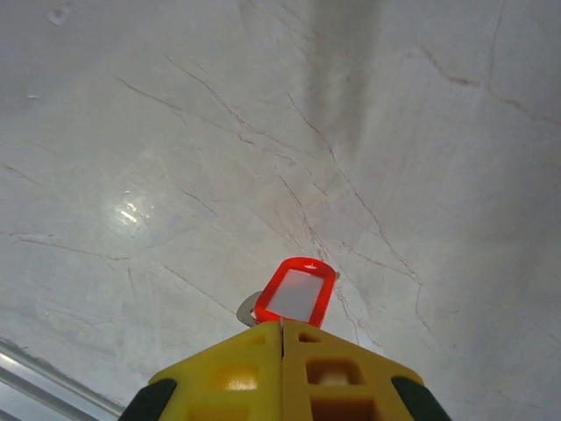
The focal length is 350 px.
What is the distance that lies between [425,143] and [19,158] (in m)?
0.176

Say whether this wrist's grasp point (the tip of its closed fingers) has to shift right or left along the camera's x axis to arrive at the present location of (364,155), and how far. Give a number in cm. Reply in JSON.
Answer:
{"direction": "right", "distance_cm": 3.5}

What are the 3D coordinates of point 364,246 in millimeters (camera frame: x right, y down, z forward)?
(40, 16, 157)

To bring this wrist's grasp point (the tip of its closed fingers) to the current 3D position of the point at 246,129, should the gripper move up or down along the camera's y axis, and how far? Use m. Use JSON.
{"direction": "up", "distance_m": 0.069}

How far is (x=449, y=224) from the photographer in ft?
0.497

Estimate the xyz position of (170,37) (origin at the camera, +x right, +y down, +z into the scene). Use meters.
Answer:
(-0.041, -0.068, 0.134)

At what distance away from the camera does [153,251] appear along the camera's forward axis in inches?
6.42

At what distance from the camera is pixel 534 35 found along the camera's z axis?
12.7cm

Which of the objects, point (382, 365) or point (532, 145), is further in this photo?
point (532, 145)

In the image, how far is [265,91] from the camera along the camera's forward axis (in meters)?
0.138

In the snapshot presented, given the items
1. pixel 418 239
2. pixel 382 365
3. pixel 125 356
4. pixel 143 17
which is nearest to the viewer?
pixel 382 365

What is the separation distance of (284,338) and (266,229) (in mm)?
81

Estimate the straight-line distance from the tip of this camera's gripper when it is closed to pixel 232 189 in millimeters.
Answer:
77

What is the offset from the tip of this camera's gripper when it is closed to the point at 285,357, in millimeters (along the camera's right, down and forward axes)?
(0, -5, -22)

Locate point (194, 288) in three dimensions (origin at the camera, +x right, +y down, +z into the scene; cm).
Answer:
(-4.0, 3.8, 16.8)

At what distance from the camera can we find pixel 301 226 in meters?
0.155

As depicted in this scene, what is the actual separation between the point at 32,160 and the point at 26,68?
3.8cm

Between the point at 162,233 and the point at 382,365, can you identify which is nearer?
the point at 382,365

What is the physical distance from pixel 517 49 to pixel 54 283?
0.750 feet

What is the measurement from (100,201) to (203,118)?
0.062 metres

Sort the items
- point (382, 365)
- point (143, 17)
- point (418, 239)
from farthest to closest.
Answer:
1. point (418, 239)
2. point (143, 17)
3. point (382, 365)

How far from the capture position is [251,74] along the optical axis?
13.6 centimetres

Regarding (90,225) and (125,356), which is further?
(125,356)

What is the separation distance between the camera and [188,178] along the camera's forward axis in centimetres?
15.1

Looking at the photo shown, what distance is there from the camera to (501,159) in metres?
0.142

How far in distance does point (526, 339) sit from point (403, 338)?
0.060 meters

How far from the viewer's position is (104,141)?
0.485 feet
